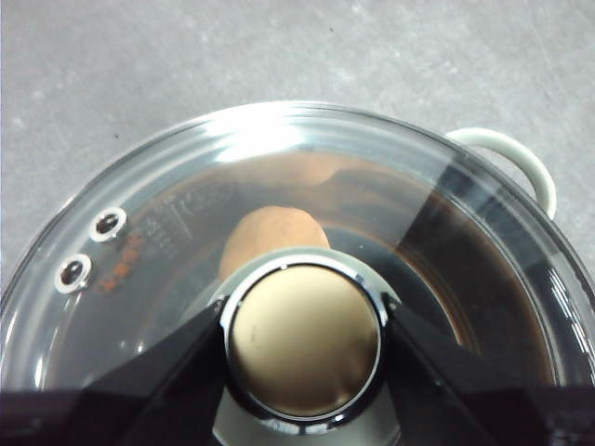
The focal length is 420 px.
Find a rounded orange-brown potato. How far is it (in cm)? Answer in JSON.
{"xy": [275, 239], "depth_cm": 18.7}
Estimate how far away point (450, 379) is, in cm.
8.1
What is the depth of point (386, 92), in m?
0.388
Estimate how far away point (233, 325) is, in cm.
11.0
